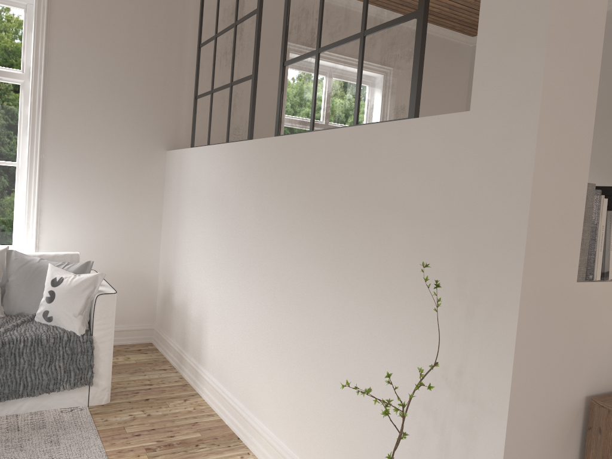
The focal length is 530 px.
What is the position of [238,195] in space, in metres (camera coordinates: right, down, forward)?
(-0.37, -0.19, 2.91)

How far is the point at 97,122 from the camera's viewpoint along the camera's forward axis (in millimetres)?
3907

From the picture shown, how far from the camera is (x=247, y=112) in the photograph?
124 inches

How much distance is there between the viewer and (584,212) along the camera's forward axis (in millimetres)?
1438

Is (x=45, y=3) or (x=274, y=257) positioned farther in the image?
(x=45, y=3)

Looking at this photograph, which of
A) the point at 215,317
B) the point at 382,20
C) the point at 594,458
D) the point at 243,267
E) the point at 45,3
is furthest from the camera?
the point at 45,3

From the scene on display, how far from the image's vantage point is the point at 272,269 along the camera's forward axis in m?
2.52

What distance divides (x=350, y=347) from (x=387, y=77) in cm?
103

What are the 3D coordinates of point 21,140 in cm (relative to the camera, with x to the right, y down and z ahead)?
(-206, -64, 383)

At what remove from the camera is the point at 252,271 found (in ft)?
8.91

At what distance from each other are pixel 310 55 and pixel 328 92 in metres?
0.27

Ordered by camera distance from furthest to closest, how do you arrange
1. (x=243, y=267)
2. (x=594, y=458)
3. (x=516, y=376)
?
1. (x=243, y=267)
2. (x=594, y=458)
3. (x=516, y=376)

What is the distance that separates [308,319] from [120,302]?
2.39 m

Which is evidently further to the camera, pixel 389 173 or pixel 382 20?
pixel 382 20

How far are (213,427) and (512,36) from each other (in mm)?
2350

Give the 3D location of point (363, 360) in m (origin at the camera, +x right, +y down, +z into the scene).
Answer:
(0.20, 0.46, 1.88)

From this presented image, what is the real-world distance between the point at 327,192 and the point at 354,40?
2.16 feet

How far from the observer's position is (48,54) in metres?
3.71

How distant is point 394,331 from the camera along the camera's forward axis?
1746 mm

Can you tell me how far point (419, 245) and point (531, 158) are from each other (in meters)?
0.46

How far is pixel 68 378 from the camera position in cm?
285

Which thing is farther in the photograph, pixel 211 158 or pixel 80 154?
pixel 80 154

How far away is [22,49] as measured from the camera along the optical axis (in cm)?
379
